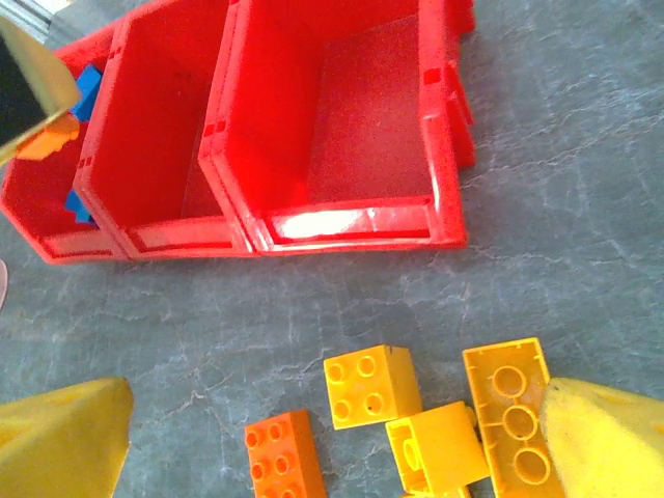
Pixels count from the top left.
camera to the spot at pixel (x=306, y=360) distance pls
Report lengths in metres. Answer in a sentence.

From where the picture was taken, the spot at pixel (x=306, y=360) is about 0.243 metres away.

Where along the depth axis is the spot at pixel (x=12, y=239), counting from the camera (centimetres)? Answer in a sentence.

From the lens, the spot at pixel (x=12, y=239) is about 47.0 centimetres away.

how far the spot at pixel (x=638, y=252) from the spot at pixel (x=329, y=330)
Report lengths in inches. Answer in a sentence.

Between the spot at pixel (x=638, y=252) and the spot at pixel (x=329, y=330), the distance is 6.3 inches.

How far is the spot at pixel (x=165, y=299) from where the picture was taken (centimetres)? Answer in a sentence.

Seen from the camera, the spot at pixel (x=165, y=299) lies at a depth of 31.7 centimetres.

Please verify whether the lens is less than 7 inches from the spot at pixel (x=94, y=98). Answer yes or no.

No

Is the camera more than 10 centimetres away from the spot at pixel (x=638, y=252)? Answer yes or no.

Yes

